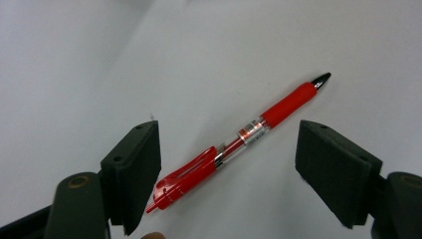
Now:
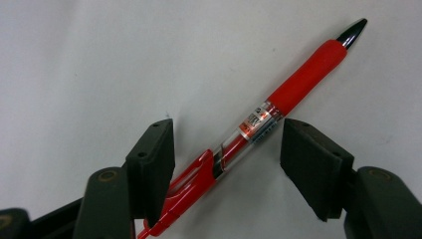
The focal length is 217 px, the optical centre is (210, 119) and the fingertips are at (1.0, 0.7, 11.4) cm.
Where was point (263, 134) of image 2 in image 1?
[255, 138]
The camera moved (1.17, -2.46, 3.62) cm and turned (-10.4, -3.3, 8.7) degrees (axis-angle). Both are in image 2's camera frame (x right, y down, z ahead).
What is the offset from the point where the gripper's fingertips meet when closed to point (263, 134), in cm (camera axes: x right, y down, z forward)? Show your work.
In image 1: (255, 138)
Lens distortion: small
With the camera's turn undone = (255, 138) rotated by (10.4, 3.3, -8.7) degrees = (268, 90)
Disparity in y = 90 − 134 = -44 px
Pixels from centre = 90 − 119 = -29 px
Depth = (focal length × move down − pixels from centre × move ahead) / disparity = (217 × (-2.46) − (-29) × 3.62) / (-44) = (-533.82 − (-104.98)) / (-44) = -428.84 / (-44) = 9.7 cm
Right of the camera = (x − centre x) × depth / focal length = (263 − 210) × 9.7 / 217 = 2.4 cm
Down from the camera = (y − centre y) × depth / focal length = (134 − 119) × 9.7 / 217 = 0.7 cm
From the fingertips = (right, down, depth) − fingertips = (2.4, 0.7, 9.7) − (1.0, 0.7, 11.4) = (1.4, 0.0, -1.7) cm
Would closing now pinch that exact spot? yes
